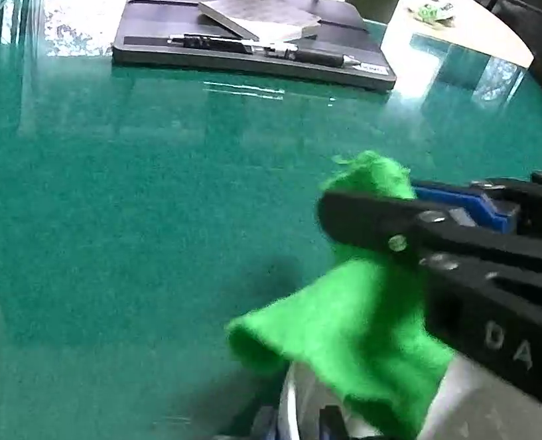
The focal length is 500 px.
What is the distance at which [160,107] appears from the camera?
31.5 centimetres

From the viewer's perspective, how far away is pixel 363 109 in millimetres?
371

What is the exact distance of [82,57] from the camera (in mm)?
346

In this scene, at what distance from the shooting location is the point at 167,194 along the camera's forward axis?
10.29 inches

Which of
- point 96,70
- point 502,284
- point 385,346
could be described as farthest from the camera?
point 96,70

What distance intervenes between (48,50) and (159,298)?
25.4 centimetres

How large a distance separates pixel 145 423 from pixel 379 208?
11.7 cm

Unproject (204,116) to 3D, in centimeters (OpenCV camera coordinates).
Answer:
(-4.4, -6.8, 31.8)

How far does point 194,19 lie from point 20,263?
0.271 m

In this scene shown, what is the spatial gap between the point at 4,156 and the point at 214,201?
12.8 cm

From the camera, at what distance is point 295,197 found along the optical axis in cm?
28.0

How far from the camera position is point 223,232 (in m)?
0.250

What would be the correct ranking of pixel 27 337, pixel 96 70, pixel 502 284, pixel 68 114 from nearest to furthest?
pixel 502 284 < pixel 27 337 < pixel 68 114 < pixel 96 70

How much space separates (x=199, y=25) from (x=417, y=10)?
1.654 ft

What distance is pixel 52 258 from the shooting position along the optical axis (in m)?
0.217

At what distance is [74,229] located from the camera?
0.231m

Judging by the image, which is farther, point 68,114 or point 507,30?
point 507,30

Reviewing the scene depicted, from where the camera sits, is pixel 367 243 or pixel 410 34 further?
pixel 410 34

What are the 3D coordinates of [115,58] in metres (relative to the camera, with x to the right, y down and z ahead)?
(-0.116, -0.123, 0.344)

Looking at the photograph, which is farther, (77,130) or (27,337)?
(77,130)

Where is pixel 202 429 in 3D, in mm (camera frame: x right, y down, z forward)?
(-27, 79, 175)

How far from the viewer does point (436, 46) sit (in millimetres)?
525

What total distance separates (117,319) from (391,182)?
12.6 cm
